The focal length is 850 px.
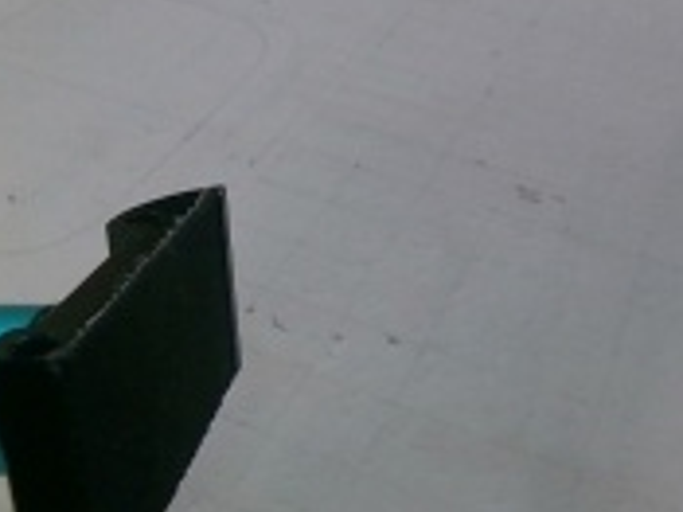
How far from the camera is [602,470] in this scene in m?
0.20

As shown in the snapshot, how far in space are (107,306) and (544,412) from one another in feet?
0.51

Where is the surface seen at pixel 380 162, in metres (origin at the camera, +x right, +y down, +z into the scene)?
(0.014, -0.031, 0.281)

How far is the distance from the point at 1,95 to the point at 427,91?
0.15 meters

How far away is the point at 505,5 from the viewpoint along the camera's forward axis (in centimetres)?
35.6

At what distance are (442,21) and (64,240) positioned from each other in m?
0.18

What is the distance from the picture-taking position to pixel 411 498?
0.20 m

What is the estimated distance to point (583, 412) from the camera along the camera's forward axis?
0.21m

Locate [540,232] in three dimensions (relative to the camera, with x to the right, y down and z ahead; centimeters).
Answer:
(6.2, -0.7, 25.7)

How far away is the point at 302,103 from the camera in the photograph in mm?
304

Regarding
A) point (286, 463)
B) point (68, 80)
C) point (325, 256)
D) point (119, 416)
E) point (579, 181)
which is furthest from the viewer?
point (68, 80)

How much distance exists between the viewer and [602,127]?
0.29 metres

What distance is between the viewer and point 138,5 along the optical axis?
0.35 metres

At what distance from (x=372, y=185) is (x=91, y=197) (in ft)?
0.28

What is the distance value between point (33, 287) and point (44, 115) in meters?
0.08

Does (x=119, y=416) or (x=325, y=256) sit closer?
(x=119, y=416)

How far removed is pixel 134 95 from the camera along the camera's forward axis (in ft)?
1.00

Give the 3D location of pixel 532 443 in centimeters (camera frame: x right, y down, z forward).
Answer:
(4.7, 4.6, 20.5)

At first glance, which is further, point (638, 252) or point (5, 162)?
point (5, 162)

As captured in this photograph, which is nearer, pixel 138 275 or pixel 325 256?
pixel 138 275

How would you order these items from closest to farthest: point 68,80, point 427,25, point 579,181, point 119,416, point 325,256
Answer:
1. point 119,416
2. point 325,256
3. point 579,181
4. point 68,80
5. point 427,25

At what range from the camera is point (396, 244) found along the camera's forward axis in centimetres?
25.4

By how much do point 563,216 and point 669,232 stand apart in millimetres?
34
